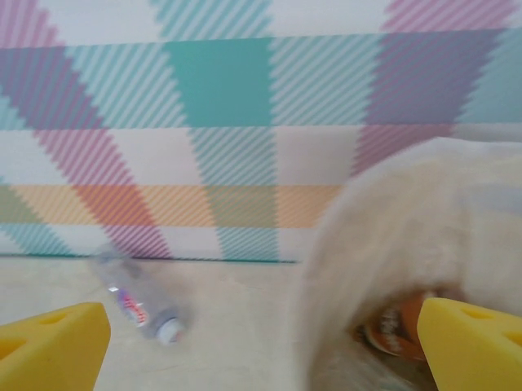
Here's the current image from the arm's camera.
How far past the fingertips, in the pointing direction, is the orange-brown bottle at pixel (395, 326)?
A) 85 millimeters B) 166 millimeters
B)

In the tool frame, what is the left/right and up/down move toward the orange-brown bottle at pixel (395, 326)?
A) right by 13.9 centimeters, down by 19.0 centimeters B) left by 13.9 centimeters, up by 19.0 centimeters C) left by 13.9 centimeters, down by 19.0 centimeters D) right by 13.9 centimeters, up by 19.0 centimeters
A)

